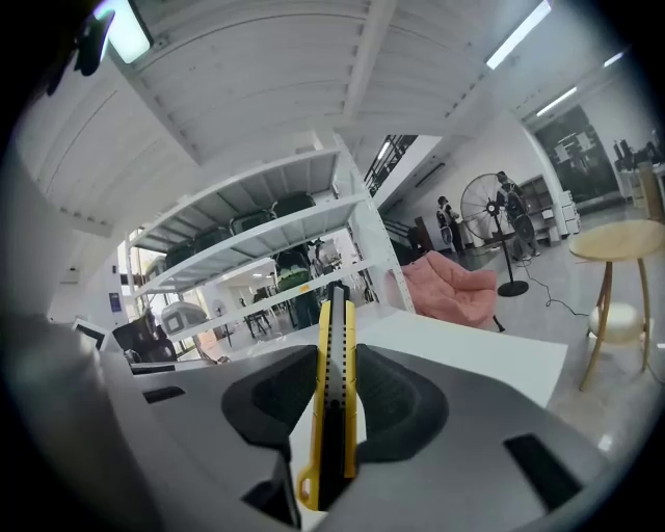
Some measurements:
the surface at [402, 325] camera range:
0.59 meters
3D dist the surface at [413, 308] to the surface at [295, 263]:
1.12 meters
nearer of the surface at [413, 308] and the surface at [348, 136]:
The surface at [413, 308]
